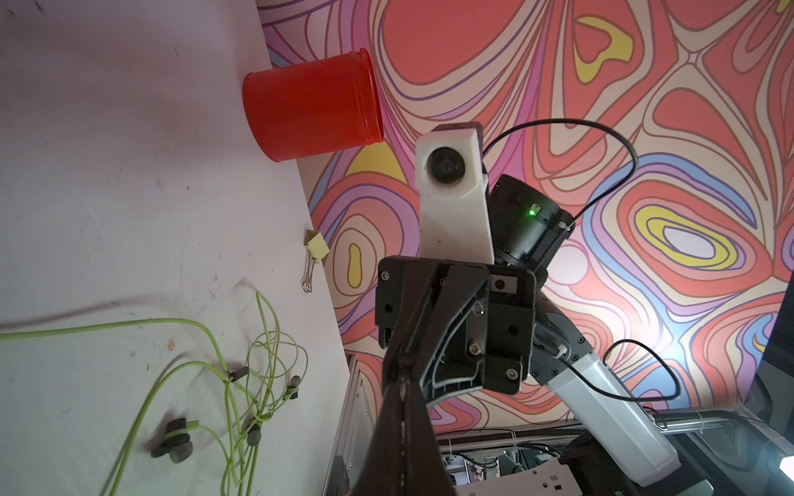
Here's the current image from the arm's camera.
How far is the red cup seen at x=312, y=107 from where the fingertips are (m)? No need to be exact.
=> I estimate 0.33 meters.
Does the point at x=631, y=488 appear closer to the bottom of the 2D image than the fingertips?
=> Yes.
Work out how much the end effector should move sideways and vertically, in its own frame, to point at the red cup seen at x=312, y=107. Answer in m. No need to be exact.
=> Move 0.10 meters to the left and 0.07 meters up.
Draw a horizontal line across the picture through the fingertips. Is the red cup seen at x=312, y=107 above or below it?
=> The red cup seen at x=312, y=107 appears above the fingertips in the picture.
